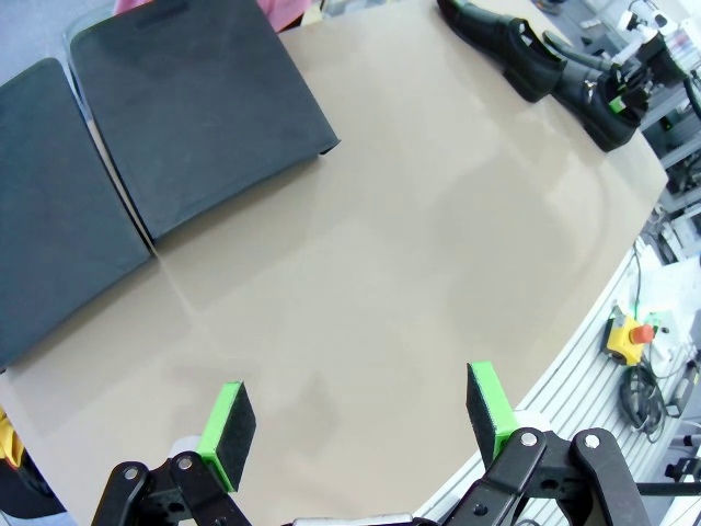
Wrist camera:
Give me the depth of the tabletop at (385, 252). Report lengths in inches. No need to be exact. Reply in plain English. I'd estimate 18 in.
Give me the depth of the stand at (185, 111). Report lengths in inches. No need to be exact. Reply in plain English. I'd estimate 13 in.
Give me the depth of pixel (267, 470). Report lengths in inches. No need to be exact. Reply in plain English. I'd estimate 14 in.
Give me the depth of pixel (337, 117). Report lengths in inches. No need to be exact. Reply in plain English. I'd estimate 19 in.
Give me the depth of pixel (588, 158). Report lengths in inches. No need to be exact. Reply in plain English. I'd estimate 24 in.
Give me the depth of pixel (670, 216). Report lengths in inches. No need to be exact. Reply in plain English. I'd estimate 80 in.
